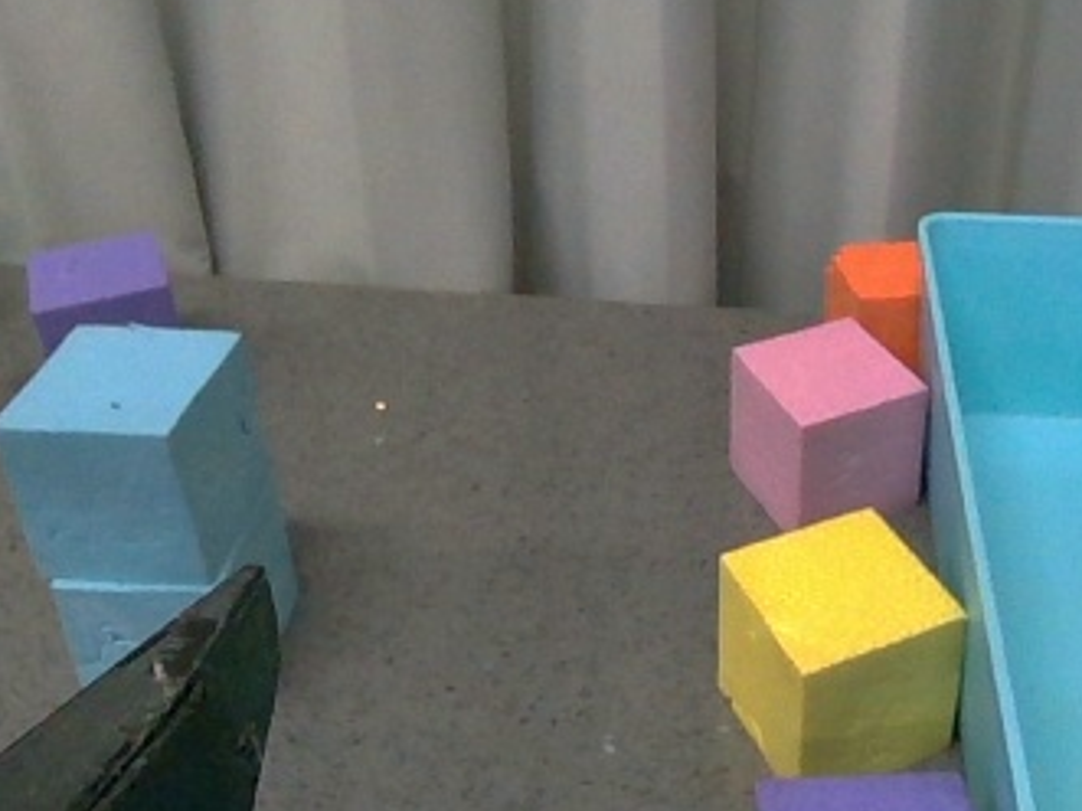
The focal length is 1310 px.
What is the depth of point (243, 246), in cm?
73.3
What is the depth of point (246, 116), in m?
0.692
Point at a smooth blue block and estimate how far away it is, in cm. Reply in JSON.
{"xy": [135, 456], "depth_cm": 39.0}
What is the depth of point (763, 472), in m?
0.540
